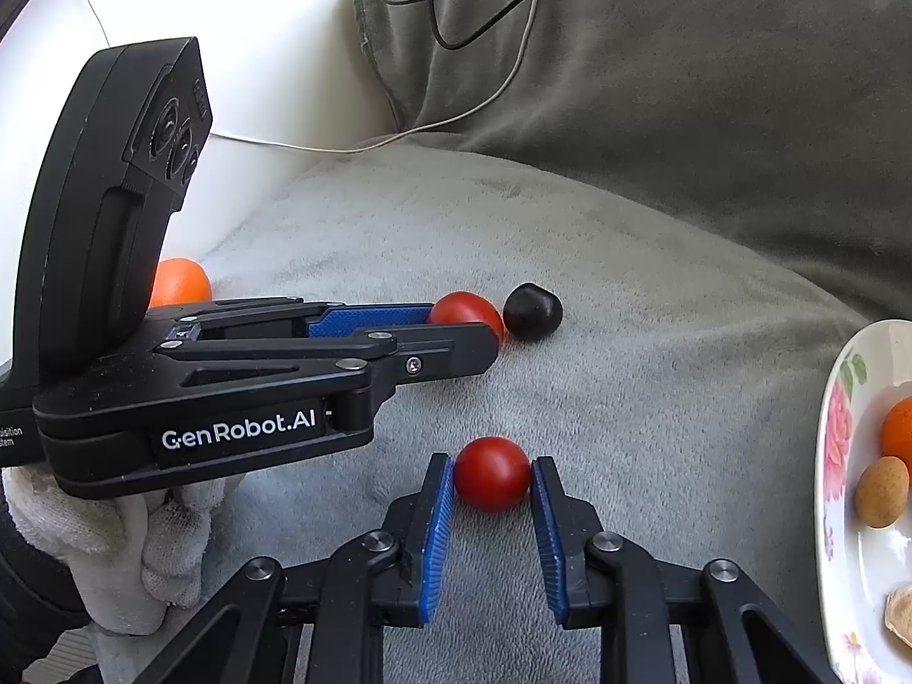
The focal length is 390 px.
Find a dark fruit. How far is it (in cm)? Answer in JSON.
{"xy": [532, 312], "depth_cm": 15.8}
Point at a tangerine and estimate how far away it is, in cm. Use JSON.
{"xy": [179, 283], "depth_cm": 19.9}
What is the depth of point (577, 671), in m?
0.09
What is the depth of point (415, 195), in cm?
25.4
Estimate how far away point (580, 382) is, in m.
0.15
